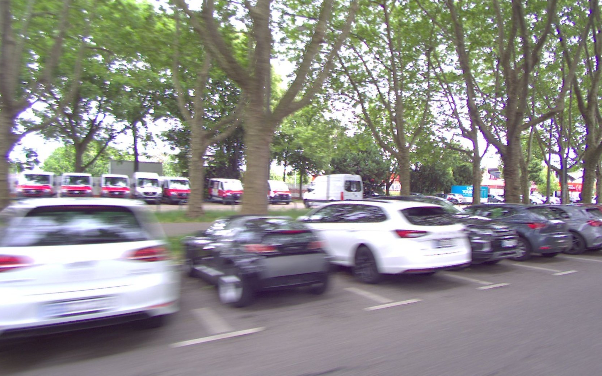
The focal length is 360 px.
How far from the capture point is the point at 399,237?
579 centimetres

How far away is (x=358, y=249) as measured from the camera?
6.43 meters

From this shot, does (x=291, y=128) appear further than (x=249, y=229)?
Yes

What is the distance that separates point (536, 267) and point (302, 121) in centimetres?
3587

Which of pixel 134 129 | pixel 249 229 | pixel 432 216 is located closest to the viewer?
pixel 249 229

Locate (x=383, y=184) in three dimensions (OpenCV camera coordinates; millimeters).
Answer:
(11731, -564, 50393)

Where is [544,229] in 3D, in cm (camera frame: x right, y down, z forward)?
(605, 99, 884)

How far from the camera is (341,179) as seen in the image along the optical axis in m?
25.2

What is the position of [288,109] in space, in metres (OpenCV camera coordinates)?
(-0.39, -2.34, 11.13)

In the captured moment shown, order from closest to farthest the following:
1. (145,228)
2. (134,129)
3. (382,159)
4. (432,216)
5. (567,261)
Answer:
(145,228), (432,216), (567,261), (134,129), (382,159)

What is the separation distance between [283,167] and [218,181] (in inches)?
726

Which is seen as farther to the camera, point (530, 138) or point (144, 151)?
point (144, 151)

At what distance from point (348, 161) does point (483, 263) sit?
37895mm

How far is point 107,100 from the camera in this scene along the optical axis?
2742cm

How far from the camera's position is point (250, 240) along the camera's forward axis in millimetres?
4727

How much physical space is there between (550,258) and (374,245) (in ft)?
17.9

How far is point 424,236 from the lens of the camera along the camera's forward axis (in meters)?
5.83

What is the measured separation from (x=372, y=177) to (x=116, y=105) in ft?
99.7

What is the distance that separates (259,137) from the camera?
10.2m

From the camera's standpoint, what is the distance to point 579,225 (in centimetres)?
1009

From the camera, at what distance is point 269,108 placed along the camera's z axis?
1012 centimetres

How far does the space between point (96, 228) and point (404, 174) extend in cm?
2185

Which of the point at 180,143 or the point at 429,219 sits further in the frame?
the point at 180,143
